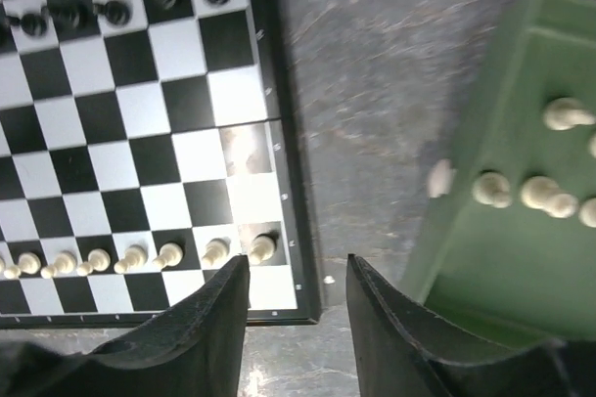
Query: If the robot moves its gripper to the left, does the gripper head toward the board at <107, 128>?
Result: Yes.
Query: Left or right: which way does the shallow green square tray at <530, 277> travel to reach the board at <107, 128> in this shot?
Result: left
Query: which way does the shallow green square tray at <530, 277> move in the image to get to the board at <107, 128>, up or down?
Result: up
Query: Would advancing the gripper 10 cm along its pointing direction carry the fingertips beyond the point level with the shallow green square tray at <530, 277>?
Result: Yes.
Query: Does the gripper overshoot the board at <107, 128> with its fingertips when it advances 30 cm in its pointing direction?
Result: Yes.
